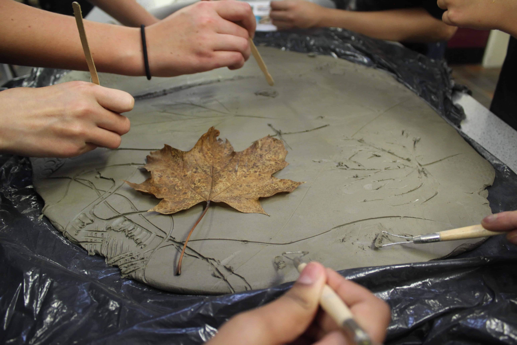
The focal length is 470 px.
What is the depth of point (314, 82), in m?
0.606
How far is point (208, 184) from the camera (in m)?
0.417
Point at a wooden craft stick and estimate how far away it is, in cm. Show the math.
Position in the image: (261, 62)
Edge pixels: (248, 39), (272, 85)
Apparent span = sqrt((272 - 248)**2 + (85 - 39)**2) = 52 px
Real span ~ 6.2 cm
Distance from the camera = focal length * real span / apparent span = 470 * 6.2 / 52 = 56.0 cm
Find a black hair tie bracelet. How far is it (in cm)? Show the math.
Position in the image: (145, 52)
Edge pixels: (141, 24), (148, 79)
Apparent span = sqrt((148 - 141)**2 + (79 - 24)**2) = 55 px
Real span ~ 5.8 cm
Distance from the camera = focal length * real span / apparent span = 470 * 5.8 / 55 = 49.6 cm
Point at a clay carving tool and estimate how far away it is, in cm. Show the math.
Position in the image: (438, 236)
Edge pixels: (374, 242), (504, 233)
Apparent span = sqrt((504 - 374)**2 + (242 - 233)**2) = 130 px
Real span ~ 9.7 cm
Distance from the camera = focal length * real span / apparent span = 470 * 9.7 / 130 = 35.1 cm
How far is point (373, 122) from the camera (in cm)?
52.1
